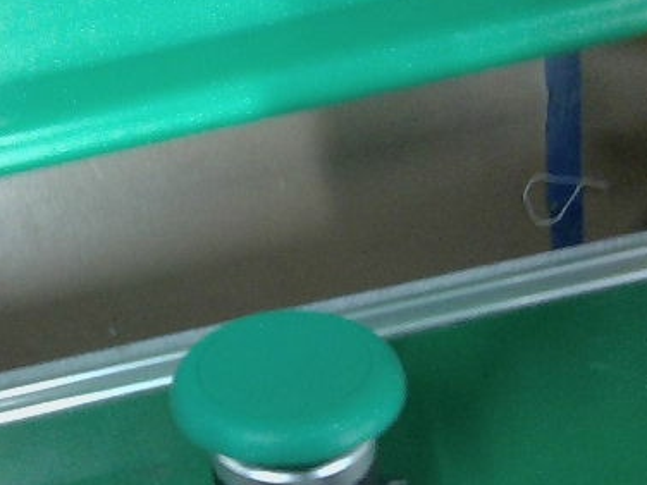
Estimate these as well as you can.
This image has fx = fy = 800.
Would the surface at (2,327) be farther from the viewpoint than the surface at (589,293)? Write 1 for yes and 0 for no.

1

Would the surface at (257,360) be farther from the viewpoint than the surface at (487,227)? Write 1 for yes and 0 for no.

0

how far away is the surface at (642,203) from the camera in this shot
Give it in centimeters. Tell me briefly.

Maybe 24.8 centimetres.

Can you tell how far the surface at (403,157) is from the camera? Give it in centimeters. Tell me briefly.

Roughly 23.5 centimetres.

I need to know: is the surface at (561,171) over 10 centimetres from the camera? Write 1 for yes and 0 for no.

1

